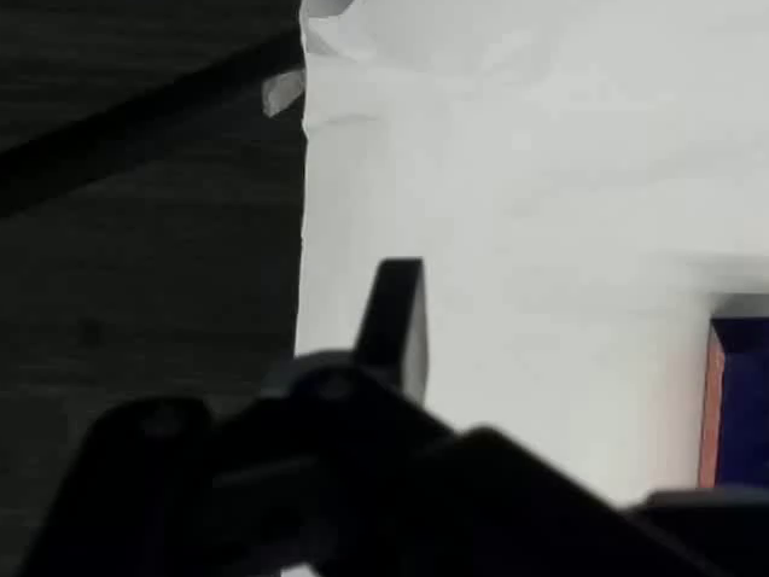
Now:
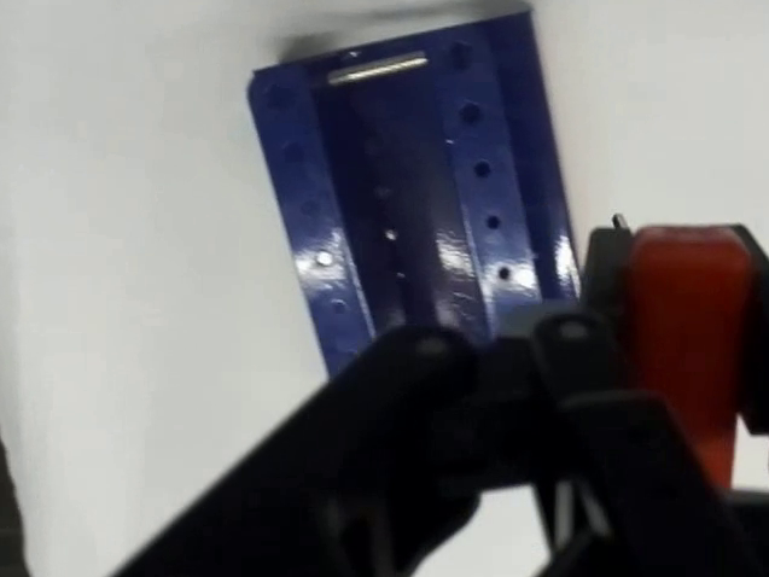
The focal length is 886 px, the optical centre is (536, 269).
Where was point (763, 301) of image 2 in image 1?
on the gripper
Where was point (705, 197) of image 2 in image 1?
out of view
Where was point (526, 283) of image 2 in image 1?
out of view
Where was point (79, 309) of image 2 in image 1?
hidden
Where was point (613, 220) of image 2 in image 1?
out of view
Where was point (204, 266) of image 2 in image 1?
hidden
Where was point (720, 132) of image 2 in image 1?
out of view
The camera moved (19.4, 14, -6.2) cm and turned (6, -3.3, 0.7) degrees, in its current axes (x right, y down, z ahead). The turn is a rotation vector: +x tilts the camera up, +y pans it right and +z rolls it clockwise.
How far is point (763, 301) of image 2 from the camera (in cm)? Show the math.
Same point in image 1: it moves with the camera, so can't triangulate
Depth by eye ≈ 13.9 cm
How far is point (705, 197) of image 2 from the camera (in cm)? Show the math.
Same point in image 1: out of view, so can't triangulate
Depth by eye ≈ 43.8 cm
